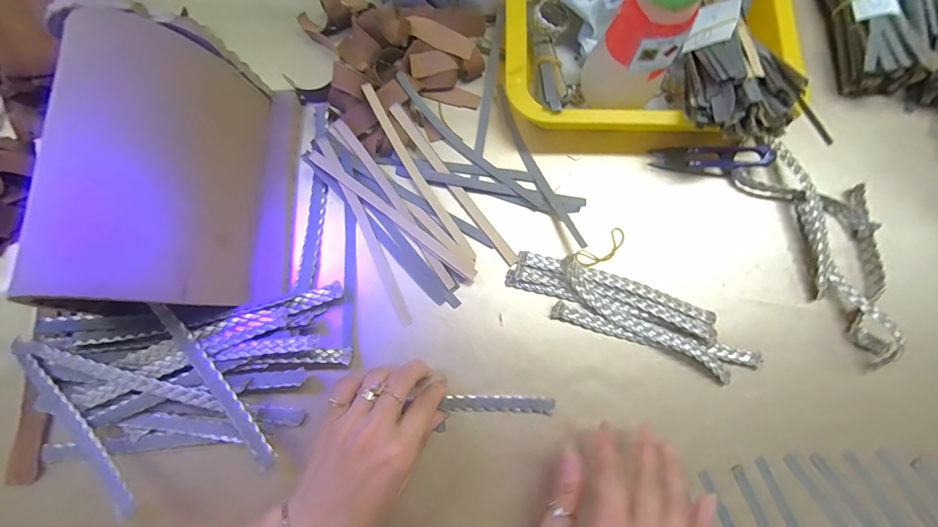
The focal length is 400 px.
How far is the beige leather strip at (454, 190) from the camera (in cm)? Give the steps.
Edges: (393, 105), (513, 264)
Real size ≈ 17.3 cm
Apparent size = √((513 − 393)² + (264 − 105)²) = 199 px
Distance = focal length × real size ÷ apparent size = 400 × 17.3 ÷ 199 = 34.8 cm
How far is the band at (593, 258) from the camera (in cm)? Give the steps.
Edges: (576, 262), (624, 231)
Real size ≈ 5.0 cm
Apparent size = √((624 − 576)² + (262 − 231)²) = 57 px
Distance = focal length × real size ÷ apparent size = 400 × 5.0 ÷ 57 = 35.1 cm
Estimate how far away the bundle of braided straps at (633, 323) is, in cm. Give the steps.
Edges: (510, 266), (760, 364)
Real size ≈ 22.1 cm
Apparent size = √((760 − 510)² + (364 − 266)²) = 269 px
Distance = focal length × real size ÷ apparent size = 400 × 22.1 ÷ 269 = 32.9 cm
